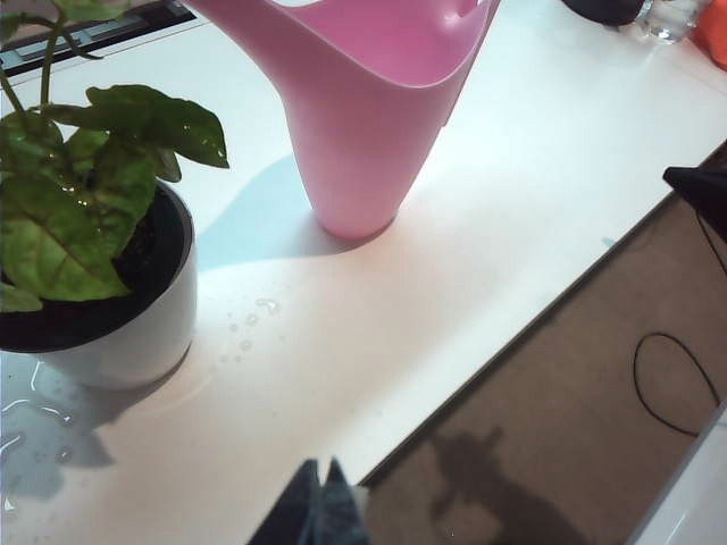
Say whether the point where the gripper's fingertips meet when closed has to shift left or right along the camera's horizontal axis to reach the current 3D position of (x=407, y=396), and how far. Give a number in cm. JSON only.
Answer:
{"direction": "right", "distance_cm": 3.7}

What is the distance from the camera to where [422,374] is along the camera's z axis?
16.90 inches

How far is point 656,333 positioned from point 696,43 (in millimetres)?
655

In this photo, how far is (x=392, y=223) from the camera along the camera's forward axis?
1.705 ft

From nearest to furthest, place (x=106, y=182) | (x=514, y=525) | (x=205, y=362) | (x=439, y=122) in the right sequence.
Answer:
(x=106, y=182) → (x=439, y=122) → (x=205, y=362) → (x=514, y=525)

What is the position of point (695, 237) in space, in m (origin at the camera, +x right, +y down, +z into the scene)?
(0.875, -0.098, 1.407)

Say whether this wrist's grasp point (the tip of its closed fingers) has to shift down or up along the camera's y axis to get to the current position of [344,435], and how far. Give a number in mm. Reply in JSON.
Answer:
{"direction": "down", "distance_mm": 85}

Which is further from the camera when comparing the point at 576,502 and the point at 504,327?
the point at 576,502

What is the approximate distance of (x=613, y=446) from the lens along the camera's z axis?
1.044 metres

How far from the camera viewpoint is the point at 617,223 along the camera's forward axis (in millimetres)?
566

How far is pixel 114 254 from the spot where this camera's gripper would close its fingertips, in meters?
0.171

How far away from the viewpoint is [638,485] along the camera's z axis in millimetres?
1007

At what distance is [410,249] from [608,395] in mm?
814

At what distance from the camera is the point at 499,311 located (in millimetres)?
476

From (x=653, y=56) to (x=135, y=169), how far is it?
2.685 ft

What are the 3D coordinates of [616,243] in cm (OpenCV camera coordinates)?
(25.8, -3.2, 54.9)

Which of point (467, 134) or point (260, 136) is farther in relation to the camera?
point (467, 134)

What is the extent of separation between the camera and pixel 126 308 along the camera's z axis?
0.946ft

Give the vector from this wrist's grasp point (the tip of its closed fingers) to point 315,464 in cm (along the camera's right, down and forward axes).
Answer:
(-3.3, 10.1, 28.1)

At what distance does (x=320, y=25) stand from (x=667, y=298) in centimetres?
119.7

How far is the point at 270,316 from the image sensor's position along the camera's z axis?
441 mm

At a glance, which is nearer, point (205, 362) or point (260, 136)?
point (205, 362)

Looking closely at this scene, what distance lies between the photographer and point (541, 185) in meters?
0.584

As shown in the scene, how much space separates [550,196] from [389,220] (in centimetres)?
19.6

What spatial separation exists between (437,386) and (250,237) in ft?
0.722

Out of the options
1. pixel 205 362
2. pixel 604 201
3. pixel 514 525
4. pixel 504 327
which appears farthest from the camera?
pixel 514 525

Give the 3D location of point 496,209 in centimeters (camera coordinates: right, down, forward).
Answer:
(13.3, -6.9, 55.2)
